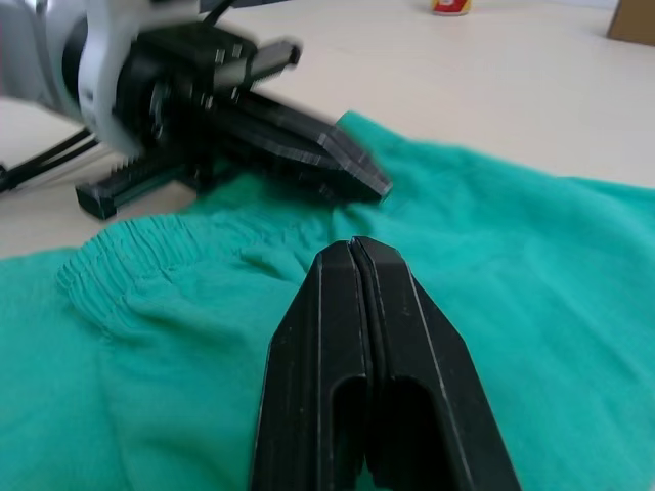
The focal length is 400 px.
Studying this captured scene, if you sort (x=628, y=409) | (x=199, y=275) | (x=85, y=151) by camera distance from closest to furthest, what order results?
(x=628, y=409)
(x=199, y=275)
(x=85, y=151)

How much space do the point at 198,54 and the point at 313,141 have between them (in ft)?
0.164

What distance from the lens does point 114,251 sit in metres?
0.135

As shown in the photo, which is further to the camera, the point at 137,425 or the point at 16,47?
the point at 16,47

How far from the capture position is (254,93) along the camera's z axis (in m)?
0.166

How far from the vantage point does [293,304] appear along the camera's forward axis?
0.069m

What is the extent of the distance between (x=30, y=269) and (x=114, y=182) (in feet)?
0.141

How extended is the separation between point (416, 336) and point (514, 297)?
0.068 metres

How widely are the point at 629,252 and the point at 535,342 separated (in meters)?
0.053

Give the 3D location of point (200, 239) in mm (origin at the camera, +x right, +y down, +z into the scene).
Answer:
(-46, -1, 143)

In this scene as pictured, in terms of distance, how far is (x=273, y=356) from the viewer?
0.199ft

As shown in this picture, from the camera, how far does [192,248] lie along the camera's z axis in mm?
139

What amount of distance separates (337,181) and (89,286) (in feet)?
0.295

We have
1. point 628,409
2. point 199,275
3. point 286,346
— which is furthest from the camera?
point 199,275

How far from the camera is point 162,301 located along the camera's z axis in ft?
0.384

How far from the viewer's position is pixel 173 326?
0.363ft

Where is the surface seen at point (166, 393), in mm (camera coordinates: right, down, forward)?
(-40, 37, 98)

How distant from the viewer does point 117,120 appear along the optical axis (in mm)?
153

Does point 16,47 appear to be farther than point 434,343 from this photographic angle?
Yes

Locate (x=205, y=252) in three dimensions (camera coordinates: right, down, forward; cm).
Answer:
(-4.3, 0.4, 13.9)

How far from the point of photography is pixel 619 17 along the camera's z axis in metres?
0.408

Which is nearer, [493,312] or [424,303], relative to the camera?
[424,303]

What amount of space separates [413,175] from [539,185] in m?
0.049
